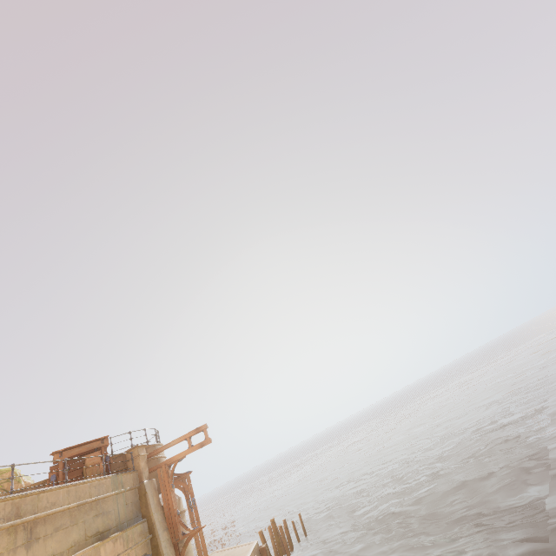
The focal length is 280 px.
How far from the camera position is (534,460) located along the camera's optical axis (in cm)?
1510

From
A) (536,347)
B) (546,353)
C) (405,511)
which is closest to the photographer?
(405,511)

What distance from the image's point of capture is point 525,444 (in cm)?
1762

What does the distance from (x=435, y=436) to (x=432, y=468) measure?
11933 millimetres

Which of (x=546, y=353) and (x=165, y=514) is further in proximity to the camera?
(x=546, y=353)

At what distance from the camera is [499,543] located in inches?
412

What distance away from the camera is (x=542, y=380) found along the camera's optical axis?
1249 inches

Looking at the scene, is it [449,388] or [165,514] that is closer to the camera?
[165,514]

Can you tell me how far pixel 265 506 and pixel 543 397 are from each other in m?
44.4

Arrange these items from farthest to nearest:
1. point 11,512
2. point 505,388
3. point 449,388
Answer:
point 449,388 → point 505,388 → point 11,512

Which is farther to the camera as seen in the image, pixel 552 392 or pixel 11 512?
pixel 552 392

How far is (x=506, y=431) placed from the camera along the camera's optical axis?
21.6 meters

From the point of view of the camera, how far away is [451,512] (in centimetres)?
1437

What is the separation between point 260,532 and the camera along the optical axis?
17.5 meters

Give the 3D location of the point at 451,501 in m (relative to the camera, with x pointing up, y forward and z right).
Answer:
(-12.42, 15.43, 9.62)

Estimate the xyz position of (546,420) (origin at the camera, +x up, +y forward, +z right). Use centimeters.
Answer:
(-1008, 1972, 1901)

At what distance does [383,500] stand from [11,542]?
73.2 ft

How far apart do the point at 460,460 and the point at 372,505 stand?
7.40 meters

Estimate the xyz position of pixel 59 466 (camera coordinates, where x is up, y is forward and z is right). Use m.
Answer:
(-8.72, 12.88, -10.13)

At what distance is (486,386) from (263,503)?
149ft

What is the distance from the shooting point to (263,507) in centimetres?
4659

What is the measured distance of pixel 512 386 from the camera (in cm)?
3694

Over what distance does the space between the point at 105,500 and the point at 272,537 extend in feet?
40.0
